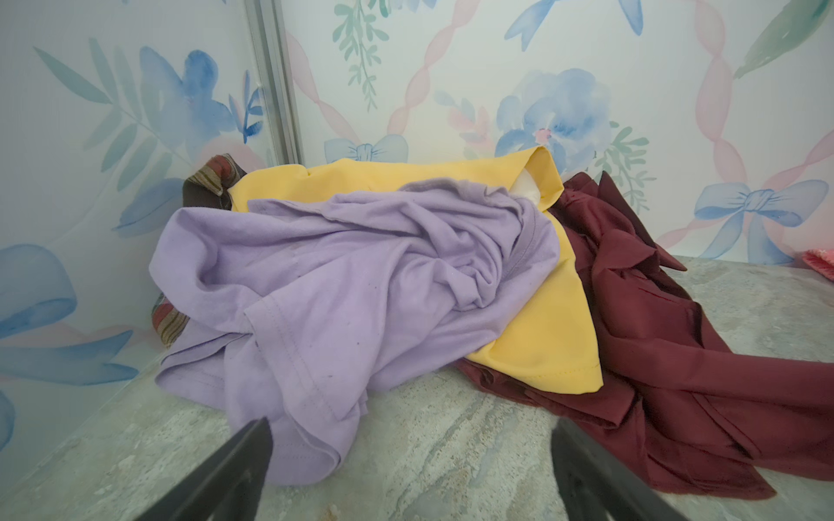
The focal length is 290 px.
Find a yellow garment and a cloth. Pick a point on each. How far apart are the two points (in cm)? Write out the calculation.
Yellow garment: at (543, 351), depth ≈ 21.2 cm
Cloth: at (334, 297), depth ≈ 21.1 cm
Offset in the image plane ≈ 15.6 cm
Depth offset = 21.2 - 21.1 = 0.1 cm
Total distance = √(offset in the image plane² + depth offset²) = √(15.6² + 0.1²) = 15.6 cm
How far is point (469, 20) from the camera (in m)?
0.371
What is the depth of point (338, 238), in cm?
24.5
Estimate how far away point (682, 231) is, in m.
0.441
